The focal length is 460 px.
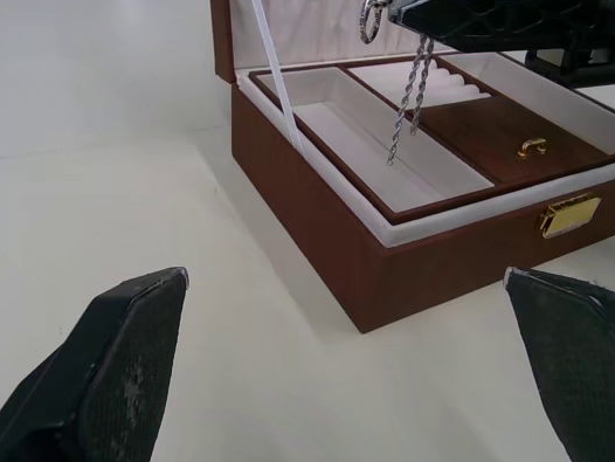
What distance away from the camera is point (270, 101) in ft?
0.85

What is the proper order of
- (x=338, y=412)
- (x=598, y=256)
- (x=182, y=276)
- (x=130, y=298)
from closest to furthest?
(x=130, y=298) < (x=182, y=276) < (x=338, y=412) < (x=598, y=256)

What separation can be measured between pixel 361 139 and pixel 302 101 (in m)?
0.07

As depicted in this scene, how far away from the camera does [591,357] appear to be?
0.07 meters

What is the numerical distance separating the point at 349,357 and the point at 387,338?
0.02m

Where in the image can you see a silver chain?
(407, 95)

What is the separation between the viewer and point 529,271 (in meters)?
0.09

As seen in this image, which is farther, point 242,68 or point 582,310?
point 242,68

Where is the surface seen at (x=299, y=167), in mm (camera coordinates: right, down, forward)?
(-4, -32, 233)

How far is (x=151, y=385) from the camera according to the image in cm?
7.9

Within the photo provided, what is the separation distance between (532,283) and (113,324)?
76 mm

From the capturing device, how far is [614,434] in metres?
0.07

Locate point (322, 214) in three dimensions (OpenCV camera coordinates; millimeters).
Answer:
(7, -8, 222)

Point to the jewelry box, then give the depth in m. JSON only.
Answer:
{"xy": [401, 250], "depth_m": 0.187}

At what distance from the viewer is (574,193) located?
231mm

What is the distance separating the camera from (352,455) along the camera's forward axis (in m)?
0.17

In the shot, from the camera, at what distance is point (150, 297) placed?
0.08 m

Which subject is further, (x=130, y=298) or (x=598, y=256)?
(x=598, y=256)

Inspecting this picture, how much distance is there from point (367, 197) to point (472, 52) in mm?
71
